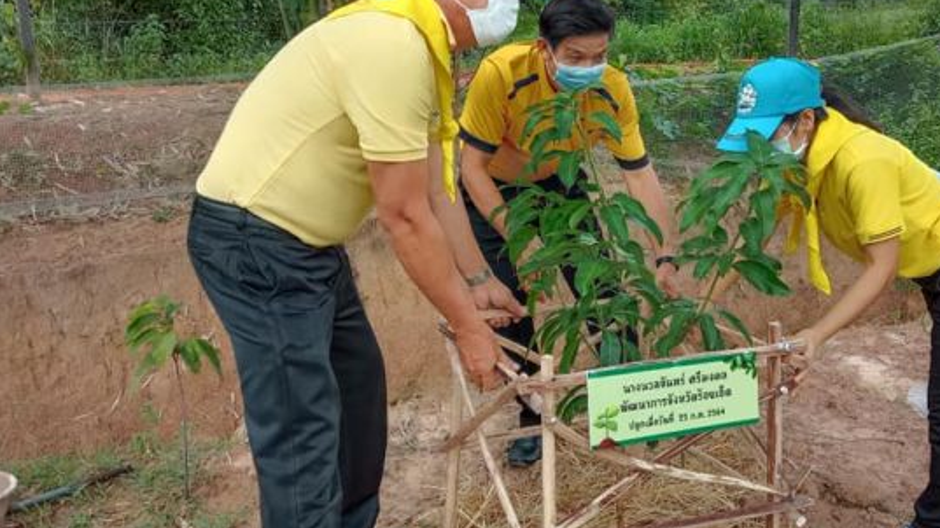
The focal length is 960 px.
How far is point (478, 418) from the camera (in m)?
2.291
